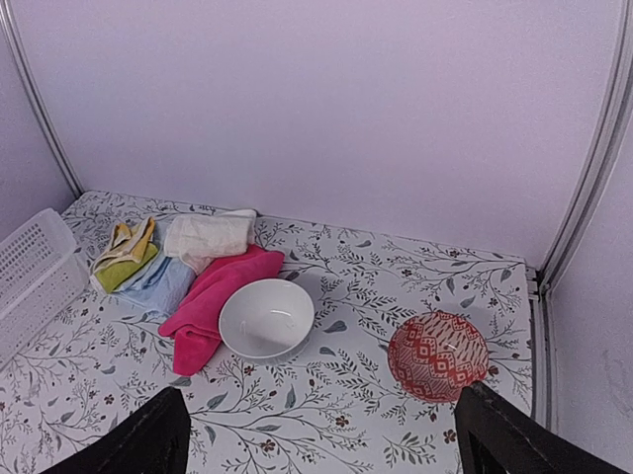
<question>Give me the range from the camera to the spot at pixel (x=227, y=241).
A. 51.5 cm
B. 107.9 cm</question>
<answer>A.</answer>
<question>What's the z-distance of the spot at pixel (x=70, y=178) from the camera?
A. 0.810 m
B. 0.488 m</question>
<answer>A.</answer>
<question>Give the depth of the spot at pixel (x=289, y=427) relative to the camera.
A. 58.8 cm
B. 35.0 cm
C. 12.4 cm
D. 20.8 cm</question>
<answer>B.</answer>
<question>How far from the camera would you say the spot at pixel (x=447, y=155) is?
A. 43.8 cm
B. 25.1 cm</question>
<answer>A.</answer>
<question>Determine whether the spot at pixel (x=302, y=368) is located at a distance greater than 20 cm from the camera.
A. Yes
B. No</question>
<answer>A.</answer>
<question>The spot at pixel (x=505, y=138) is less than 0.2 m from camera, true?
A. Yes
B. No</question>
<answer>B.</answer>
